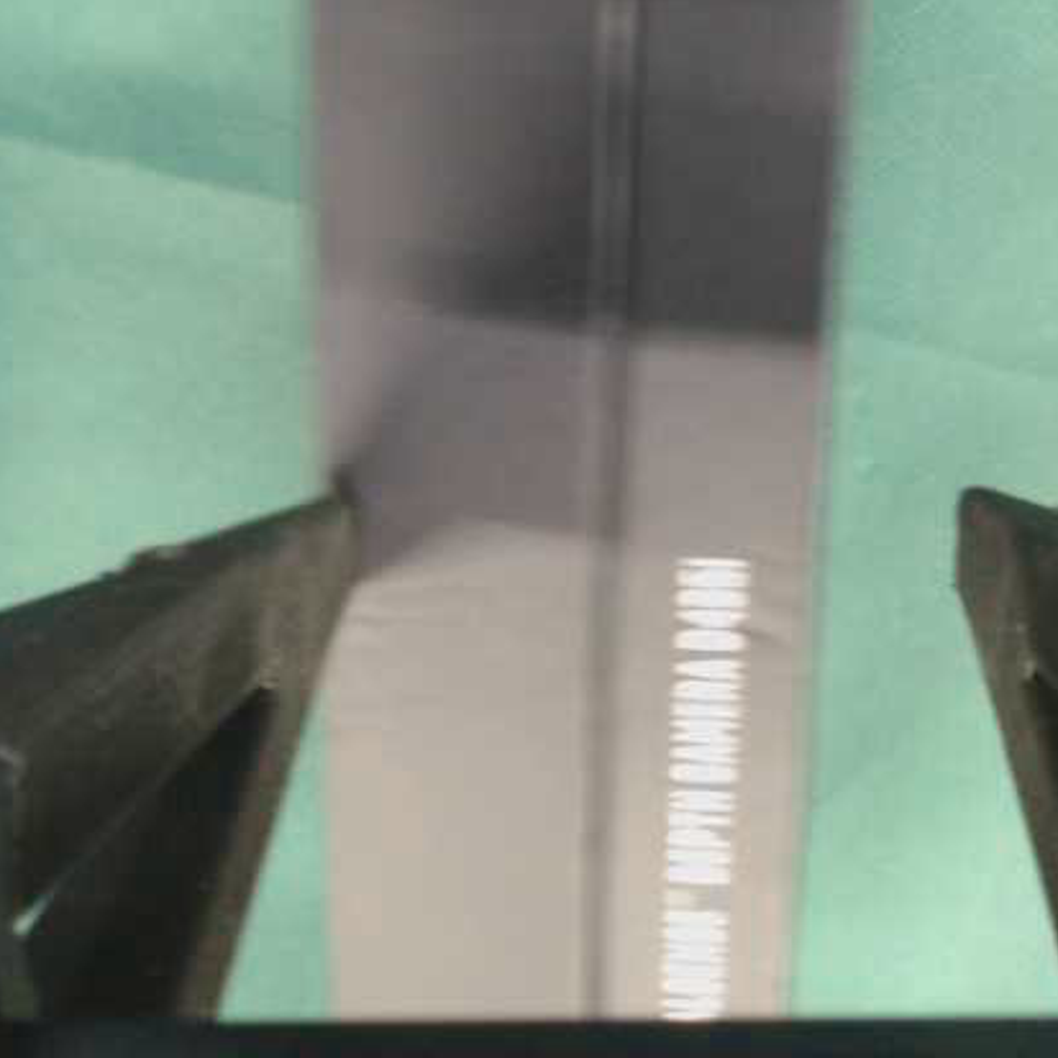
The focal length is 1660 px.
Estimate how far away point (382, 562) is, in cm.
17.5
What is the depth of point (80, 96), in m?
0.257
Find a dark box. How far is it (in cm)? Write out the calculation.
Position in the image: (577, 470)
Opposite edges: (341, 477), (821, 477)
Size in the image = 821 - 341 = 480 px
Real size ~ 4.9 cm
Distance from the camera = focal length * real size / size in the image = 1660 * 4.9 / 480 = 16.9 cm
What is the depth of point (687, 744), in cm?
17.7
